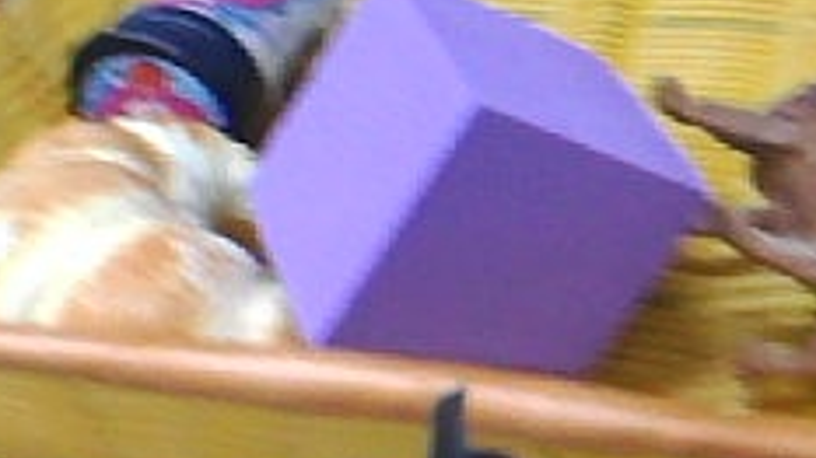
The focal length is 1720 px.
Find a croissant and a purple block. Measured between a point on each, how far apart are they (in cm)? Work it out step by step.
Croissant: pixel (99, 229), depth ≈ 33.7 cm
Purple block: pixel (474, 194), depth ≈ 31.3 cm
Offset in the image plane ≈ 7.3 cm
Depth offset = 33.7 − 31.3 = 2.4 cm
Straight-line distance = √(offset in the image plane² + depth offset²) = √(7.3² + 2.4²) = 7.7 cm
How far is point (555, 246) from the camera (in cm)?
32.4
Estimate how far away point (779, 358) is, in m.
0.348
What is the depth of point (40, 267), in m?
0.331
